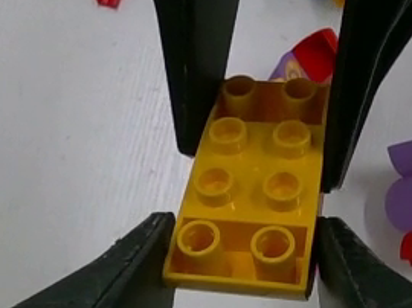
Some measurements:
Q: Would a ruler show the yellow brick @ (x=247, y=185) as wider than 6 centimeters? Write 1 for yes and 0 for no.
A: 0
